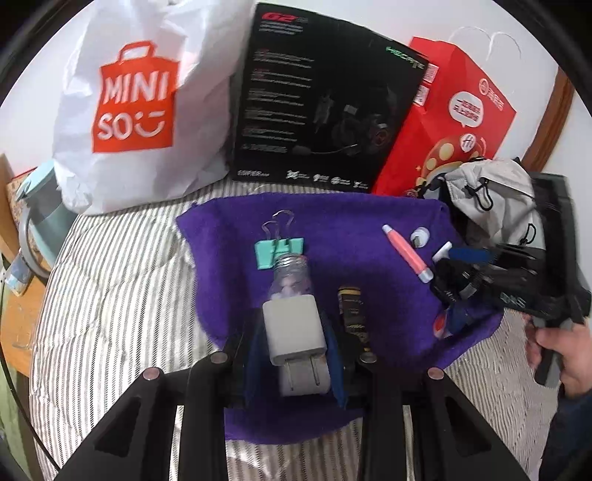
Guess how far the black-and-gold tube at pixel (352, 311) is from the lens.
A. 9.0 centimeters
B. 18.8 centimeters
B
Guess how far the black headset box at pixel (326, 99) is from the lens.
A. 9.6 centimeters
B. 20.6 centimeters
B
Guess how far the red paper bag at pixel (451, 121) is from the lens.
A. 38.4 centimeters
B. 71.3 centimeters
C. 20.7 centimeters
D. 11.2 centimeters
C
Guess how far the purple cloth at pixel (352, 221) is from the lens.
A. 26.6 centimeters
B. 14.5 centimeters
A
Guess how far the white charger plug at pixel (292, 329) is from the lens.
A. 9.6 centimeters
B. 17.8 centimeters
A
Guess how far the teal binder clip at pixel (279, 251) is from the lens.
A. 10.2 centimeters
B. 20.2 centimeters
B
